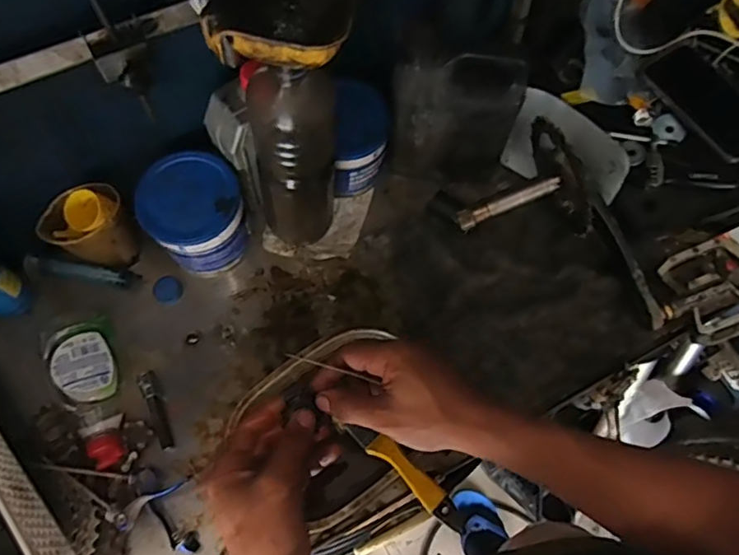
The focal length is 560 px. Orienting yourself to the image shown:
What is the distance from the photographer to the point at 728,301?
0.60 m

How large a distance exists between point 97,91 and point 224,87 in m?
0.11

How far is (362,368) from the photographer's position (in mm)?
445

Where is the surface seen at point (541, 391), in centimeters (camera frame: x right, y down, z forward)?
(18.0, 12.0, 58.6)

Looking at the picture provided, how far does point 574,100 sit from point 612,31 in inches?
3.38

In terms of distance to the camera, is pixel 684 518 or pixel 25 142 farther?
pixel 25 142

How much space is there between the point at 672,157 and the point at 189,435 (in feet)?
2.00

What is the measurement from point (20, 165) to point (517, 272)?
1.703 feet

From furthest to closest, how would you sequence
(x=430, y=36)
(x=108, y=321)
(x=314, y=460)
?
(x=108, y=321)
(x=430, y=36)
(x=314, y=460)

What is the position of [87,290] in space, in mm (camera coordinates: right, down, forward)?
(-312, 14, 622)

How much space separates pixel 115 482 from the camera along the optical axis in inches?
21.58

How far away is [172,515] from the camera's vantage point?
552 mm

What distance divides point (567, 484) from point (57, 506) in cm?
45.9

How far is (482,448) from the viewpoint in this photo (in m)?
0.41

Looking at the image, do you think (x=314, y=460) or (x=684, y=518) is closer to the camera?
(x=684, y=518)

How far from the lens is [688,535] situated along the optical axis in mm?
367

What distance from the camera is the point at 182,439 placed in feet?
1.87

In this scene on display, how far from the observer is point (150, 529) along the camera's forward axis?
0.54m

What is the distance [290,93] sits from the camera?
0.45 metres

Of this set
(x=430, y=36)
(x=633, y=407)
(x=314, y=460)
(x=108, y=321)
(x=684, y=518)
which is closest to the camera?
(x=684, y=518)

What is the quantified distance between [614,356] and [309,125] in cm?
40.1

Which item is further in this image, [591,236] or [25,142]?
[591,236]

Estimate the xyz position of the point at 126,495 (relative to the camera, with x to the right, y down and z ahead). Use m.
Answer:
(-0.238, 0.213, 0.544)
